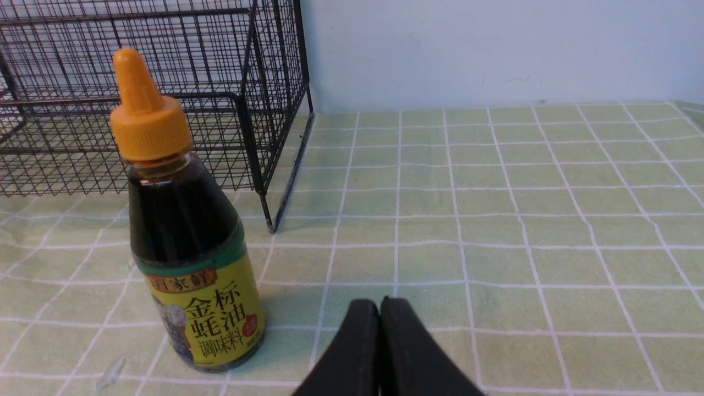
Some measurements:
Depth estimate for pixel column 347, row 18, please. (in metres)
around 0.511 metres
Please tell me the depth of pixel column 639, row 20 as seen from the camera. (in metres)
around 0.499 metres
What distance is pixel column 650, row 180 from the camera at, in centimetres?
around 43.3 centimetres
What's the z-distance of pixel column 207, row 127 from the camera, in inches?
around 22.2 inches
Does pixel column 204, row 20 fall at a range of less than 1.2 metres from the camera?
yes
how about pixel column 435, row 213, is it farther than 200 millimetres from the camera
yes
